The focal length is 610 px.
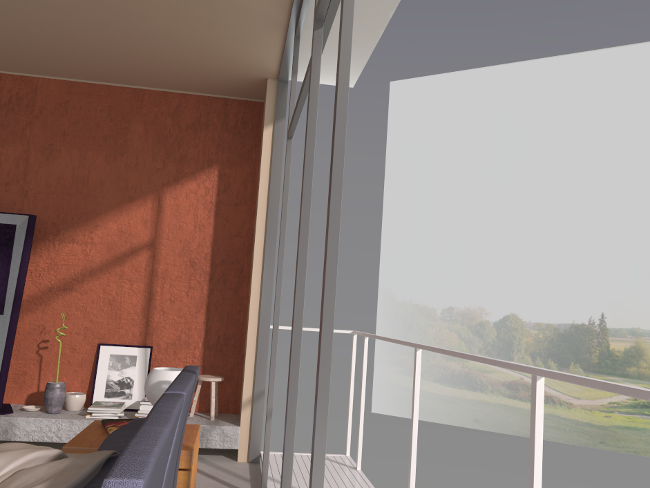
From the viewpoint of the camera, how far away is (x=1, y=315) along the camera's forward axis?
190 inches

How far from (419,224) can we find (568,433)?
27.9ft

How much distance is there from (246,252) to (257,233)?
59 cm

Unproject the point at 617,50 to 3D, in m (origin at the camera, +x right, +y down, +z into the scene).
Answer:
(9.43, -6.23, 19.89)

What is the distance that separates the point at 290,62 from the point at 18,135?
2563 mm

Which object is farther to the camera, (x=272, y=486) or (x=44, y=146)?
(x=44, y=146)

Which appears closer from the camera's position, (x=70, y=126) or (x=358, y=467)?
(x=358, y=467)

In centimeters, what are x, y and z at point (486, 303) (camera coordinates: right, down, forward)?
(553, 202, 2100)

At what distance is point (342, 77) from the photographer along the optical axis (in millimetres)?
1921

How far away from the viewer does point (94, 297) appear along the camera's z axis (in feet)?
17.6

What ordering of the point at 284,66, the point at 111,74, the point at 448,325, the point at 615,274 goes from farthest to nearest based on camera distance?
1. the point at 448,325
2. the point at 615,274
3. the point at 111,74
4. the point at 284,66

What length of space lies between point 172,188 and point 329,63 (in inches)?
72.5

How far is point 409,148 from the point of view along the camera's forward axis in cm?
2327

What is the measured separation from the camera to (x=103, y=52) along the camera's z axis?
4868mm

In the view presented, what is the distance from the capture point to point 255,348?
4.95 metres

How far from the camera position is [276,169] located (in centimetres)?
509

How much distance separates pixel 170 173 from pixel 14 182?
134 cm

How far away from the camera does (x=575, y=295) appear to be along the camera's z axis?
19.6 metres

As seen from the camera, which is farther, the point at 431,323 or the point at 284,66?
the point at 431,323

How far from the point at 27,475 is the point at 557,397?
20151 mm

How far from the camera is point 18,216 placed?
4.96 metres

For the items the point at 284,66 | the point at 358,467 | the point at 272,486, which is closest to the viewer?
the point at 272,486

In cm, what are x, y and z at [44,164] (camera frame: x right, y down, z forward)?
(-249, -70, 541)
